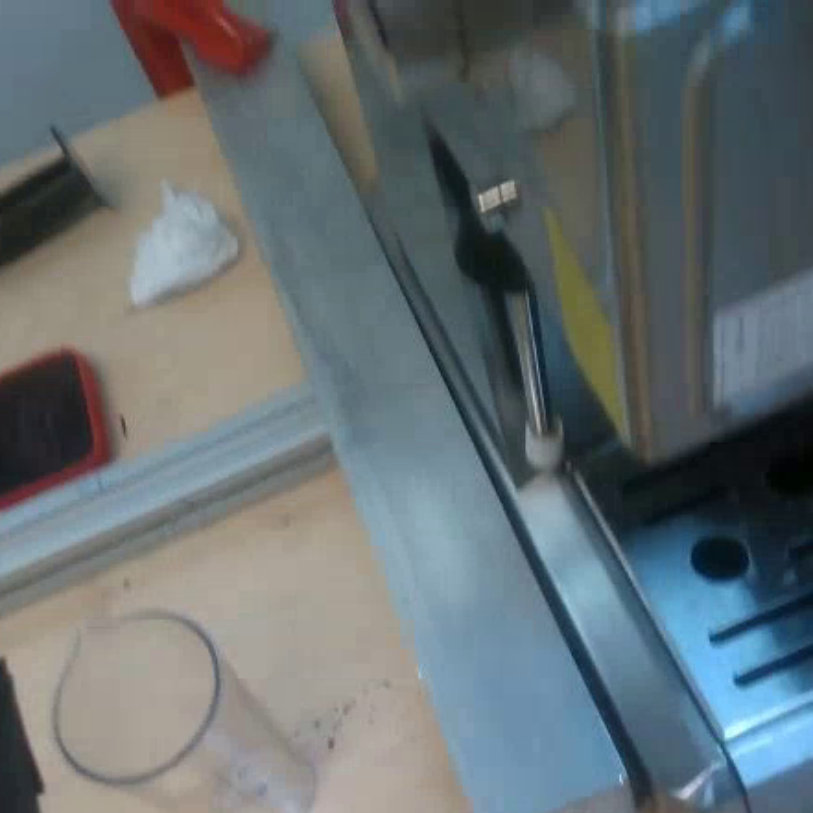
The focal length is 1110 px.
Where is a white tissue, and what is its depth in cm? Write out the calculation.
Location: (187, 247)
Edge pixels: (167, 298), (208, 199)
Apparent size = sqrt((208 - 167)^2 + (298 - 199)^2) = 107 px
Physical size ≈ 5.5 cm
Distance = focal length * physical size / apparent size = 1110 * 5.5 / 107 = 57.1 cm
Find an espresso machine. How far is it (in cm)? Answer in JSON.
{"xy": [692, 235], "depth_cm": 15.8}
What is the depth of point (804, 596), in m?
0.36
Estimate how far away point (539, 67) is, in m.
0.16
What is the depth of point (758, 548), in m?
0.38
